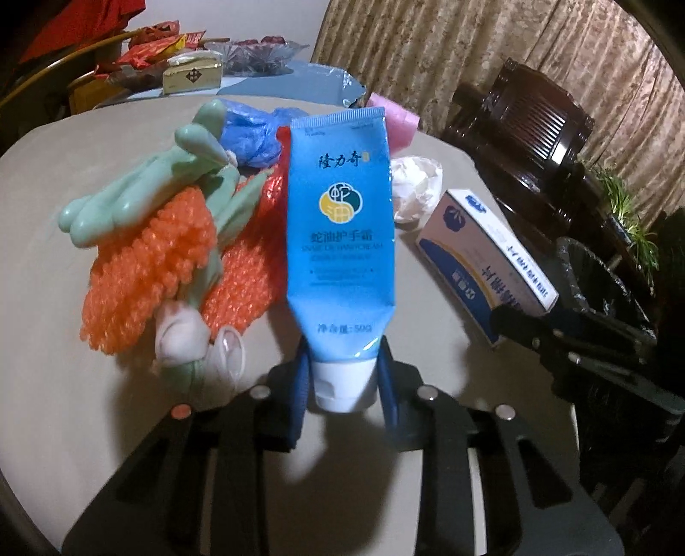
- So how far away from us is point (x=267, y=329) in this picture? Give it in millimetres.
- 133mm
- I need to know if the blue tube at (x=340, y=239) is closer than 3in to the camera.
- no
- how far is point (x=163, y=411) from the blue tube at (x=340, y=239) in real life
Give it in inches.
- 4.6in
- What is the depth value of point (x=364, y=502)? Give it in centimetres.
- 9.1cm
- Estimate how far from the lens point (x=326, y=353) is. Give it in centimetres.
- 10.0cm
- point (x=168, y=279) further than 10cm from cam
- no
